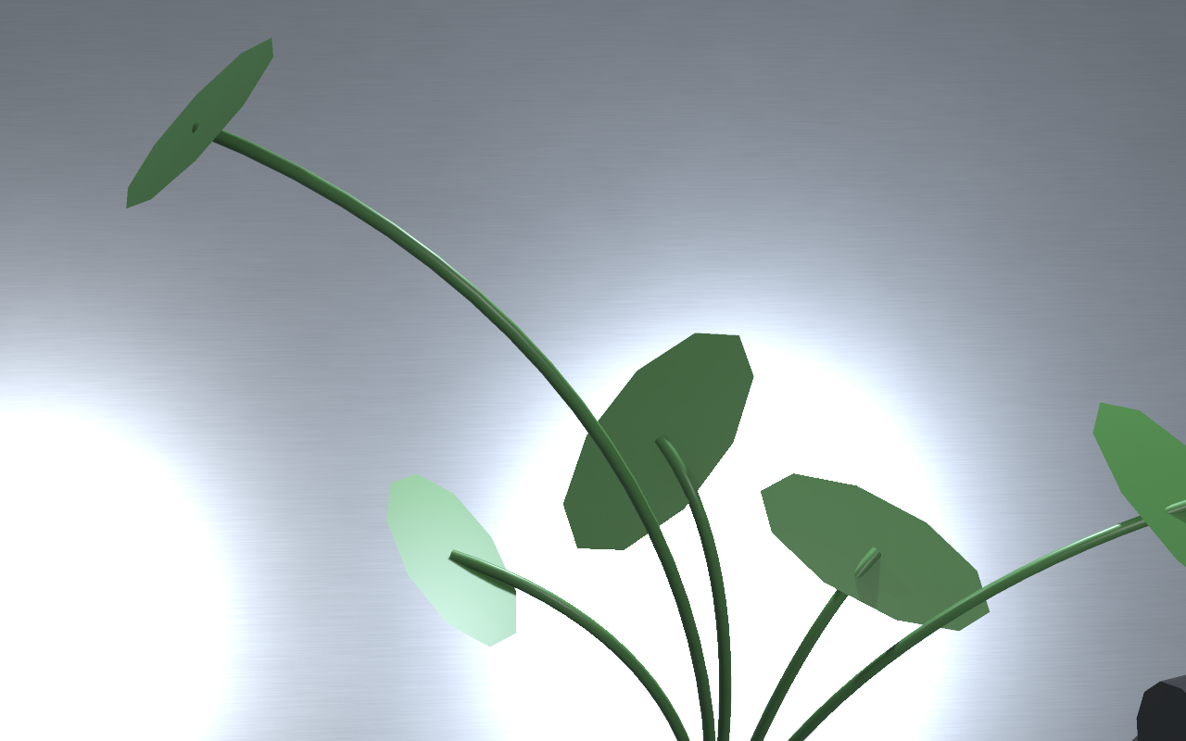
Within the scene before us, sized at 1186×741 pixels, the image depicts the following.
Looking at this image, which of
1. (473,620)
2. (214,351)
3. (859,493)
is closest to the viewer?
(473,620)

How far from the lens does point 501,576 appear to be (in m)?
0.597

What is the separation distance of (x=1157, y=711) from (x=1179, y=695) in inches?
0.88

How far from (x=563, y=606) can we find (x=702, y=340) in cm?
9.2

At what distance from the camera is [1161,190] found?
1.098 metres

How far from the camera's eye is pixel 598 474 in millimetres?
581

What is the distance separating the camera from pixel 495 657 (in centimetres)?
89.4

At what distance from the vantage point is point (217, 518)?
929 millimetres

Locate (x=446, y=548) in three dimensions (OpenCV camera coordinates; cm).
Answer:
(-4.5, 5.5, 60.2)

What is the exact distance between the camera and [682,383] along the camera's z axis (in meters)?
0.596

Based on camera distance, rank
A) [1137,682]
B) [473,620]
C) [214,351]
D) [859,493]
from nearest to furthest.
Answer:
1. [473,620]
2. [859,493]
3. [1137,682]
4. [214,351]

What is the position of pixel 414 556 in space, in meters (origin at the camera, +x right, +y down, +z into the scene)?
(-0.054, 0.056, 0.591)

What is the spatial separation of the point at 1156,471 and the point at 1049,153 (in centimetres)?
51.9

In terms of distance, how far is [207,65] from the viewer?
1.108 m

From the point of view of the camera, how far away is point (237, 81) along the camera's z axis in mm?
500

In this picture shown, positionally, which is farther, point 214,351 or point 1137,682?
point 214,351

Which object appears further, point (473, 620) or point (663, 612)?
point (663, 612)

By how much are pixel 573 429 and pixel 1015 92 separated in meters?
0.358

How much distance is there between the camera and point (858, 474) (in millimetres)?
968

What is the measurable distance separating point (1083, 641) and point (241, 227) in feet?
1.565

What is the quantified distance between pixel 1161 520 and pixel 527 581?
0.647ft

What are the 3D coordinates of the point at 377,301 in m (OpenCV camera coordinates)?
(-0.111, -0.036, 1.014)

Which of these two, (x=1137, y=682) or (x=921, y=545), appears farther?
(x=1137, y=682)
